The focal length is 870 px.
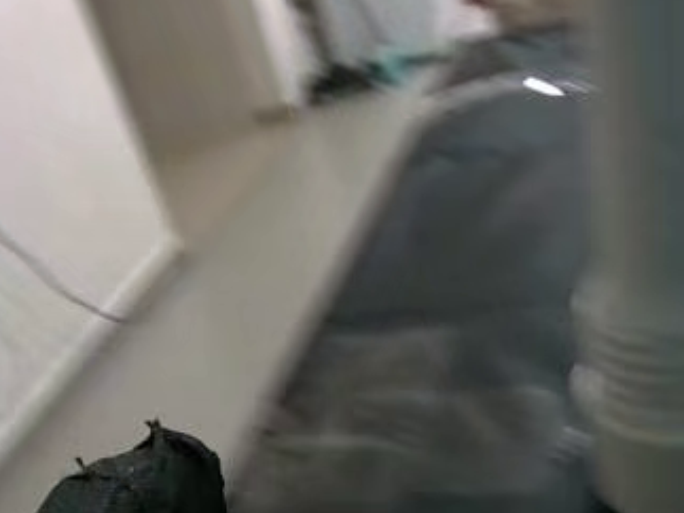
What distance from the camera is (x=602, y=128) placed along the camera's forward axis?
20.3 centimetres

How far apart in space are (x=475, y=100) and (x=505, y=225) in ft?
0.849

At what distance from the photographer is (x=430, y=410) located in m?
0.325

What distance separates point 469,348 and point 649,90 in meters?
0.184

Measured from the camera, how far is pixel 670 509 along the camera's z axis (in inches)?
8.59

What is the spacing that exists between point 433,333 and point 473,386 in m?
0.051

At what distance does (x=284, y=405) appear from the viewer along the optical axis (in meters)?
0.354

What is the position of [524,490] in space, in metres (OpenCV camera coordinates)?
(0.059, 0.076, 0.268)

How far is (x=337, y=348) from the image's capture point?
38.9 cm

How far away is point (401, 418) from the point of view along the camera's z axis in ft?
1.063

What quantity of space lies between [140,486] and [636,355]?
158 millimetres

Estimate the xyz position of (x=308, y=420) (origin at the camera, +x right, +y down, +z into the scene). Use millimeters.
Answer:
(-13, 66, 339)

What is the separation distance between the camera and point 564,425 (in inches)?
11.61

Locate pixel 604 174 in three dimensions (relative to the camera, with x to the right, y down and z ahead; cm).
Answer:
(6.4, -2.0, 20.8)

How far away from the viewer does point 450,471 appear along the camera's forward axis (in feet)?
0.943

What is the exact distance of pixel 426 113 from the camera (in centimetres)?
69.9

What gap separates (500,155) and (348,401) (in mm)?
277

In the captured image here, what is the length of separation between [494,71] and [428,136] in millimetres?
157
